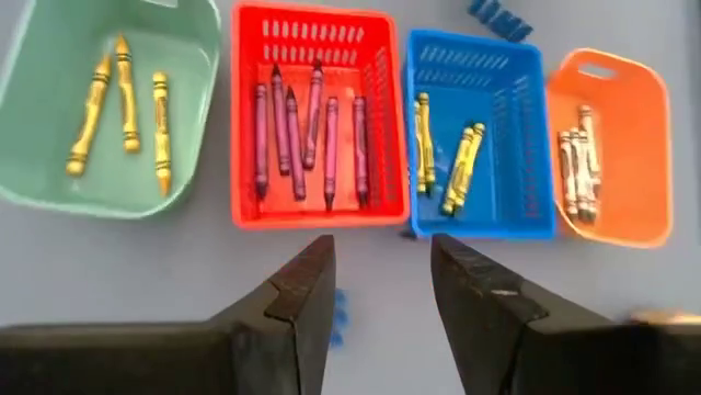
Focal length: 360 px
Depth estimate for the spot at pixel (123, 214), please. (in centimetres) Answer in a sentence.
The spot at pixel (123, 214) is at a depth of 20 cm.
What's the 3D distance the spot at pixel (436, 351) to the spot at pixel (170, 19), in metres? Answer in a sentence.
The Euclidean distance from the spot at pixel (436, 351) to the spot at pixel (170, 19) measures 0.32 m.
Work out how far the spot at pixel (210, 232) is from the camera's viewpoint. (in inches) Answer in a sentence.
The depth of the spot at pixel (210, 232) is 10 in.
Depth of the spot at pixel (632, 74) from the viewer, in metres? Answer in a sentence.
Relative to the camera, the spot at pixel (632, 74) sits at a depth of 0.30 m.
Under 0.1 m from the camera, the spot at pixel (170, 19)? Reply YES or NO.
NO
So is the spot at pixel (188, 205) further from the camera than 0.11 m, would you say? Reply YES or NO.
YES
